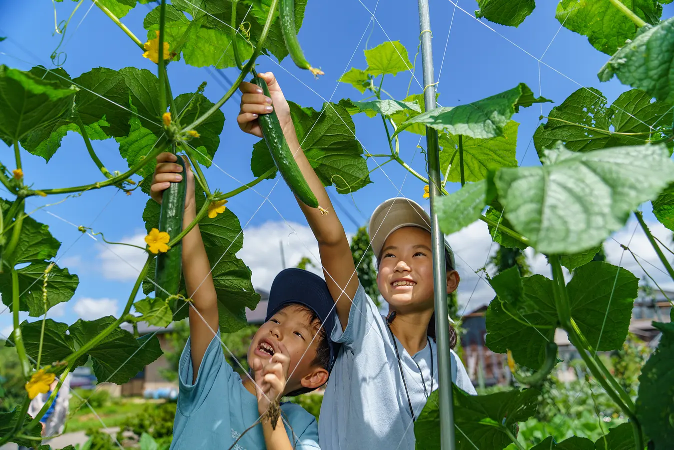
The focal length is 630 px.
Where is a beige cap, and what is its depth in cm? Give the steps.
Location: (398, 220)
Edge pixels: (370, 217), (449, 244)
Size in pixels = sqrt((449 - 370)^2 + (244 - 217)^2) = 83 px
Actual size ≈ 18.3 cm
Distance from the camera = focal length * actual size / size in pixels = 630 * 18.3 / 83 = 138.9 cm
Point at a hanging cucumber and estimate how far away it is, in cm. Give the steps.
Location: (173, 229)
Edge pixels: (173, 311), (179, 156)
Size in pixels = sqrt((179 - 173)^2 + (311 - 156)^2) = 155 px
Actual size ≈ 21.1 cm
Distance from the camera = focal length * actual size / size in pixels = 630 * 21.1 / 155 = 85.8 cm
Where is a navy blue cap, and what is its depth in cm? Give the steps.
Location: (307, 297)
Edge pixels: (289, 269), (331, 370)
Size in pixels = sqrt((331 - 289)^2 + (370 - 269)^2) = 109 px
Actual size ≈ 22.7 cm
Distance from the camera = focal length * actual size / size in pixels = 630 * 22.7 / 109 = 131.2 cm
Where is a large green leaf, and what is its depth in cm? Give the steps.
Location: (478, 114)
Edge pixels: (395, 133), (550, 100)
Size in pixels = sqrt((550 - 395)^2 + (133 - 100)^2) = 158 px
Actual size ≈ 19.7 cm
Distance from the camera = focal length * actual size / size in pixels = 630 * 19.7 / 158 = 78.6 cm
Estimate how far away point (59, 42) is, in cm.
96.1
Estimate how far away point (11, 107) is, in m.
0.751
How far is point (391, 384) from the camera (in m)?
1.220
